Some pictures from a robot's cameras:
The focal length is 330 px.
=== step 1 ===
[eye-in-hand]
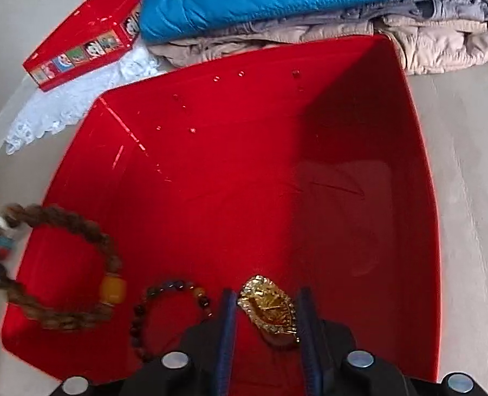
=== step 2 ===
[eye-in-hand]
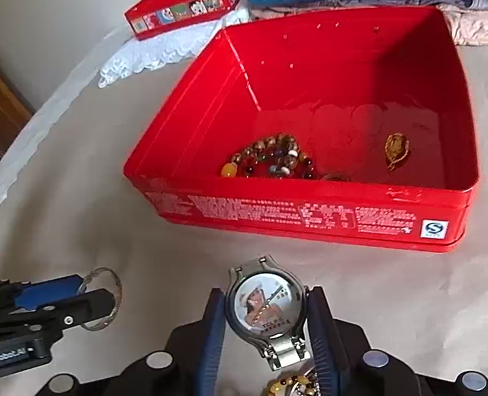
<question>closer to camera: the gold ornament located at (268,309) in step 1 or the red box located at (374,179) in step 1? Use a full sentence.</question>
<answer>From the camera's viewpoint, the closer of the gold ornament located at (268,309) in step 1 and the red box located at (374,179) in step 1 is the gold ornament.</answer>
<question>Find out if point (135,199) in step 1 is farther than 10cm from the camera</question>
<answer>yep</answer>
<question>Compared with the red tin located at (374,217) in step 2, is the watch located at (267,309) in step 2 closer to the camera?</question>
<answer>yep</answer>
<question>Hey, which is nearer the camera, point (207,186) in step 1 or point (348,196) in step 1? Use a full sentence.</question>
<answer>Of point (207,186) in step 1 and point (348,196) in step 1, the camera is closer to point (348,196) in step 1.</answer>
